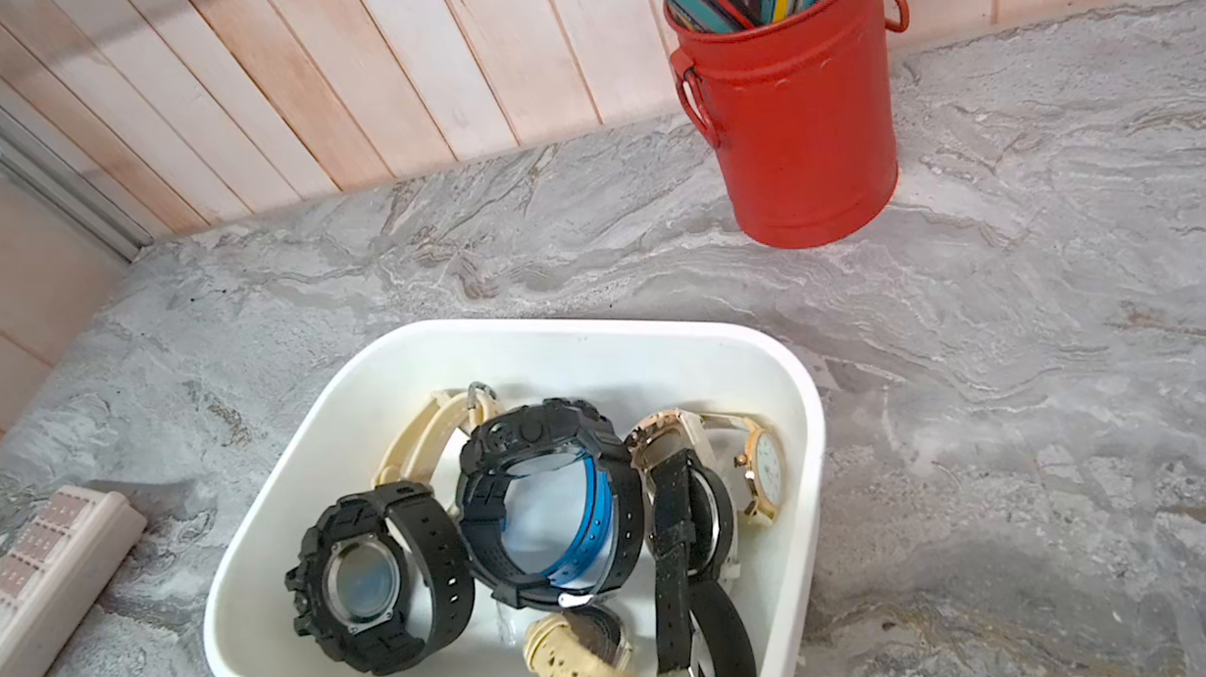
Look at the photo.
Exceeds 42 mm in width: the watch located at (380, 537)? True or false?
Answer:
true
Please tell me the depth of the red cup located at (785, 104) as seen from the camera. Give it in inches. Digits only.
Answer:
11.4
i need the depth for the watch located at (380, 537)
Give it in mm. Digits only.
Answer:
288
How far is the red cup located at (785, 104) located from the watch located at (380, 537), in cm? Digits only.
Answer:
25.1
